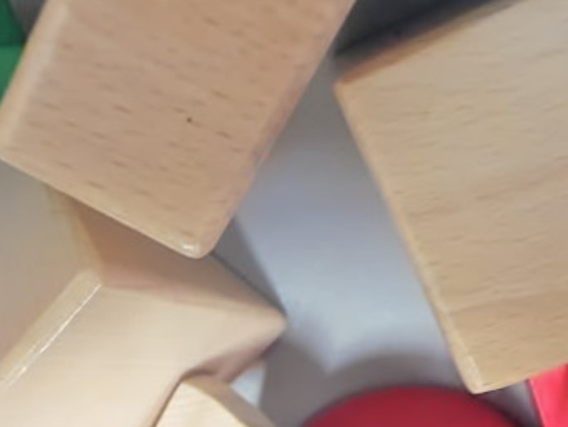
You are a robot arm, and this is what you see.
the point at column 277, row 321 camera range: 12.2 cm
the point at column 477, row 351 camera range: 10.5 cm
far object the point at column 497, row 134 vs the point at column 322, row 80: the point at column 322, row 80
the point at column 295, row 164 depth (from camera): 12.1 cm
camera depth of the point at column 199, row 421: 11.1 cm
range to the point at column 312, row 140: 12.0 cm
